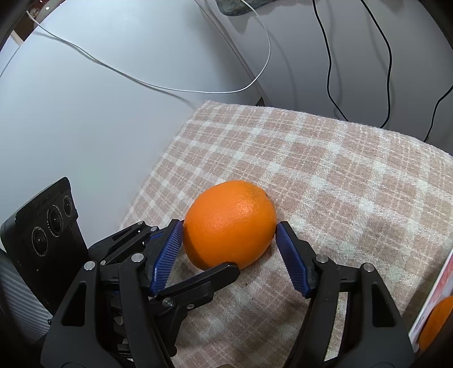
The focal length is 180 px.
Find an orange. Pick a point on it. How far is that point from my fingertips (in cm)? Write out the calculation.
Where the fingertips would meet: at (229, 226), depth ≈ 12.9 cm
Orange: at (230, 224), depth ≈ 10.4 cm
Forward = object depth - fingertip depth = 10.4 - 12.9 = -2.5 cm
Right of the fingertips ≈ 0.0 cm
Down from the fingertips ≈ -0.9 cm
Total distance = √(forward² + right² + down²) = √((-2.5)² + 0.0² + (-0.9)²) = 2.7 cm
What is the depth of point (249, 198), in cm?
11.1
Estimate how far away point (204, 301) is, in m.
0.087
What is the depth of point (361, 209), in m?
0.106
